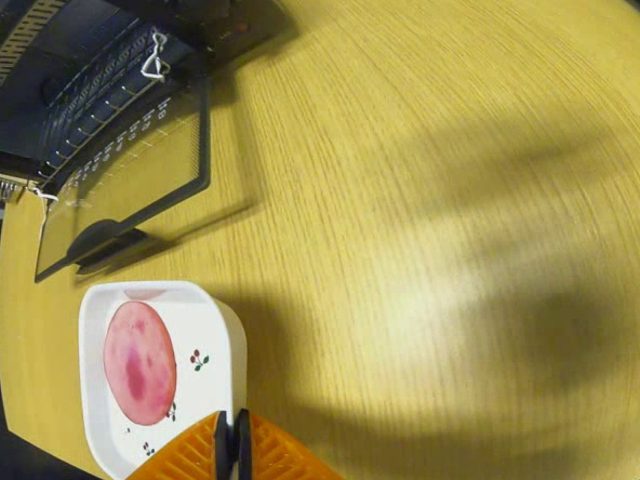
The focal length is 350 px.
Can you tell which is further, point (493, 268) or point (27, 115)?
point (27, 115)

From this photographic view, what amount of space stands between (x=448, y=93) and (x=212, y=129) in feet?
0.542

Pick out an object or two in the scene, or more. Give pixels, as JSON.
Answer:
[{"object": "white square dish", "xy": [212, 337]}]

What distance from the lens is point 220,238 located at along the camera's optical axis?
219 mm

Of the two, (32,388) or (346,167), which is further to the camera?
(32,388)

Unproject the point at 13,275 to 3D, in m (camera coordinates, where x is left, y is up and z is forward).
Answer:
(0.543, -0.056, 0.460)

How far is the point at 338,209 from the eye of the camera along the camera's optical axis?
186 mm

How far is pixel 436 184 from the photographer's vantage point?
16.5 cm

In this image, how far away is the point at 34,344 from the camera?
1.185 ft

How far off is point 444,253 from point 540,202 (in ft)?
0.182

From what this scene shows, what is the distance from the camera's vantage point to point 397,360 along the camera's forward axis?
0.505 ft

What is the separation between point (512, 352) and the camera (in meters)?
0.131

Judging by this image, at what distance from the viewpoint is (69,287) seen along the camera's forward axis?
31.4 centimetres

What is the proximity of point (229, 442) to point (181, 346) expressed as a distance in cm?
7.6

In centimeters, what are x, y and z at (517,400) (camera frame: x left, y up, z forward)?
(-9.2, -7.4, 12.3)

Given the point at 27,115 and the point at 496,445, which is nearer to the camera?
the point at 496,445

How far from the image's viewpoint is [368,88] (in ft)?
0.635

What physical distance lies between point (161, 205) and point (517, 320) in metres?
0.189
